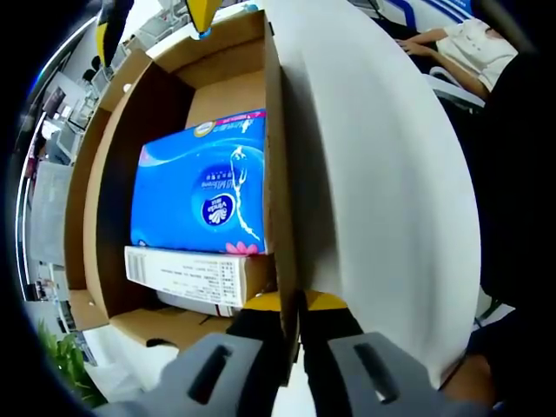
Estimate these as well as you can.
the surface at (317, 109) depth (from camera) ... 7 in.
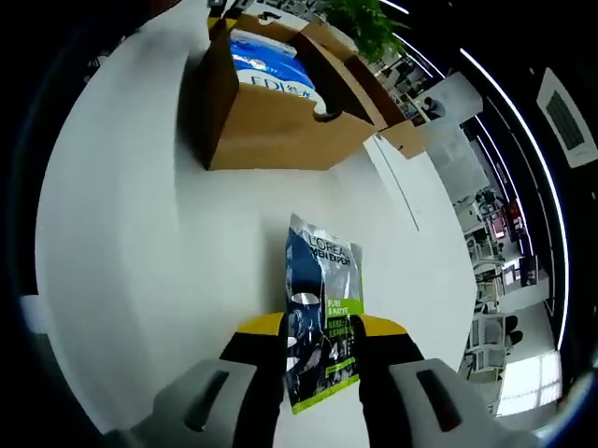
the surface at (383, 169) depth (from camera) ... 15 in.
